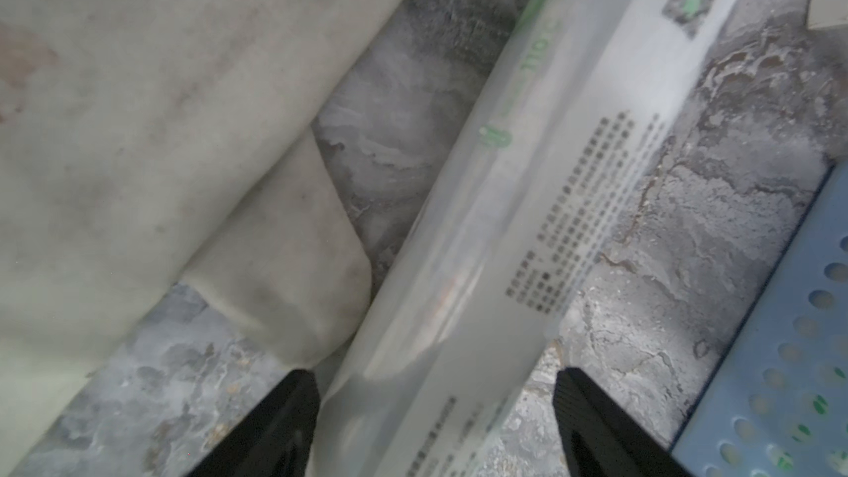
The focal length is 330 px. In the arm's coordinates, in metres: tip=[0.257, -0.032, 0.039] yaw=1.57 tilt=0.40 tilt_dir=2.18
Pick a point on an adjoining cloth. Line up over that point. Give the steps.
Adjoining cloth: pixel (149, 128)
Spot straight below the gripper: (438, 392)
Offset right in the image ≈ -0.062 m
Offset up in the image ≈ 0.070 m
Image right, in the arm's axes = (cos(yaw), sin(yaw)) = (cos(1.57), sin(1.57)) = (0.001, 1.000)
Image up, in the arm's axes = (-sin(yaw), cos(yaw)) = (-1.000, 0.001)
Move = offset right * image right + offset up * image up = -0.062 * (0.001, 1.000) + 0.070 * (-1.000, 0.001) = (-0.070, -0.062) m
Goal = tip + move = (0.257, -0.032) + (-0.070, -0.062) = (0.187, -0.094) m
Length of the move = sqrt((-0.070)^2 + (-0.062)^2) = 0.094 m
Lined up to begin with (within 0.02 m)? 0.094 >= 0.02, so no
